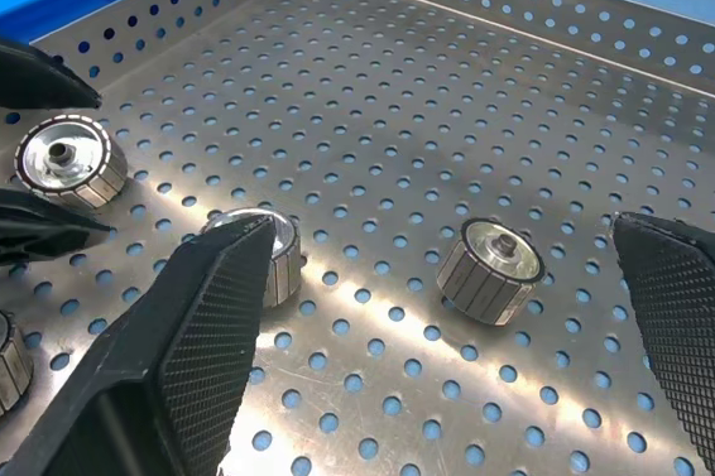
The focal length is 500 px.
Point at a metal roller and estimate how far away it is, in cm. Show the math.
Pixel: (489, 274)
Opposite edges: (468, 316), (513, 231)
Apparent size = √((513 - 468)² + (316 - 231)²) = 96 px
Real size ≈ 3.8 cm
Distance from the camera = focal length · real size / apparent size = 500 · 3.8 / 96 = 19.8 cm
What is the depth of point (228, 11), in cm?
36.3
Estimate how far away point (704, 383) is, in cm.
7.4
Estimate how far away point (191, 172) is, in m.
0.253
